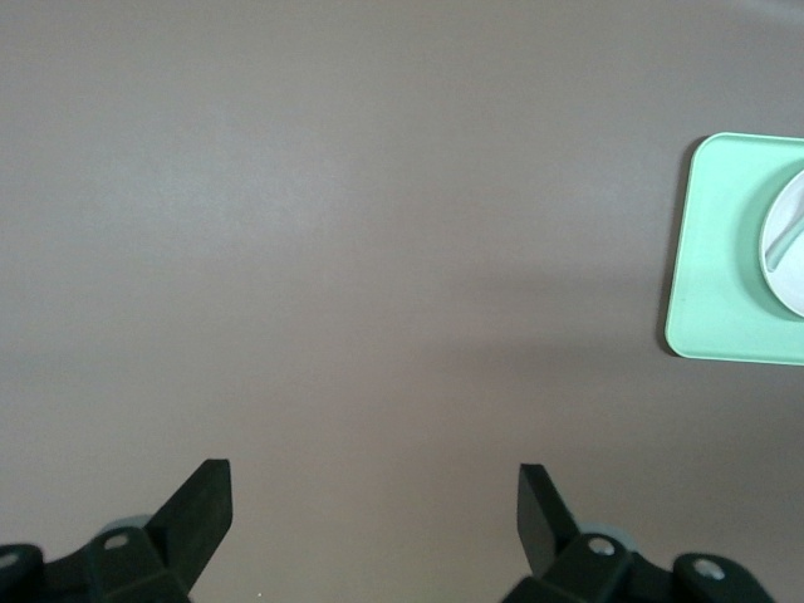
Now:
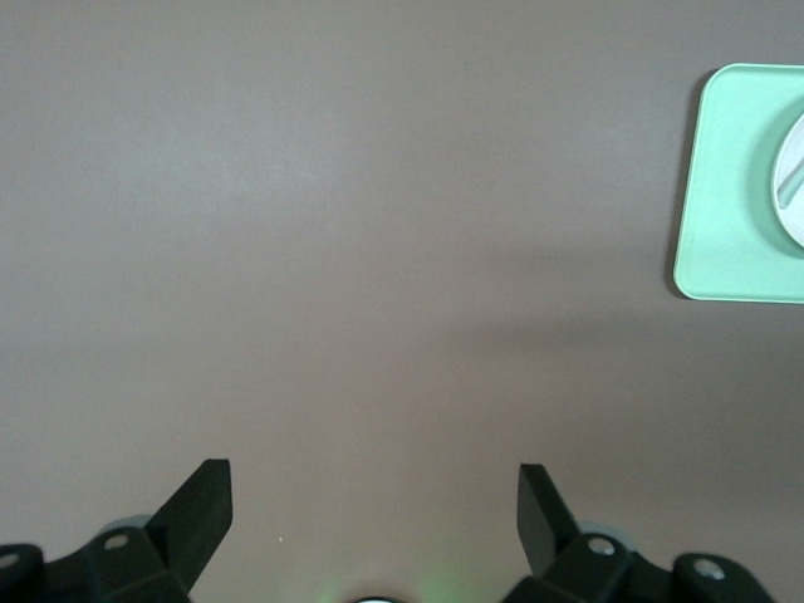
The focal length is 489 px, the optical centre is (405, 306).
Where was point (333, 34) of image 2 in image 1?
[336, 87]
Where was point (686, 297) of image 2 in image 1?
[677, 354]
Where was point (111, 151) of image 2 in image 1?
[108, 190]
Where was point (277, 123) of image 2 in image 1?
[276, 170]
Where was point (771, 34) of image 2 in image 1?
[757, 107]
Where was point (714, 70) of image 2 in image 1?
[704, 138]
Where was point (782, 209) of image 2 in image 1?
[769, 272]
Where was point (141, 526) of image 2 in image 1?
on the gripper
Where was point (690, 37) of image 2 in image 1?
[681, 105]
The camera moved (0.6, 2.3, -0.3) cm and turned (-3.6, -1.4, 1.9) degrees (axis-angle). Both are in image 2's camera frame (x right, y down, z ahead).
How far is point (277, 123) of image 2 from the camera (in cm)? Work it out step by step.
Same point in image 1: (276, 170)
Lens distortion: small
With the camera's turn undone = (276, 170) rotated by (3.6, 1.4, -1.9) degrees = (281, 142)
Disparity in y = 142 - 123 = 19 px
Pixels from centre = 142 - 306 = -164 px
Depth = (focal length × move down - pixels from centre × move ahead) / disparity = (489 × 2.3 - (-164) × (-0.3)) / 19 = (1124.7 - 49.2) / 19 = 1075.5 / 19 = 56.6 cm
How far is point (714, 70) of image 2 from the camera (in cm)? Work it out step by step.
Same point in image 1: (704, 138)
Lens distortion: small
With the camera's turn undone = (704, 138) rotated by (3.6, 1.4, -1.9) degrees = (722, 89)
Disparity in y = 89 - 70 = 19 px
Pixels from centre = 89 - 306 = -217 px
Depth = (focal length × move down - pixels from centre × move ahead) / disparity = (489 × 2.3 - (-217) × (-0.3)) / 19 = (1124.7 - 65.1) / 19 = 1059.6 / 19 = 55.8 cm
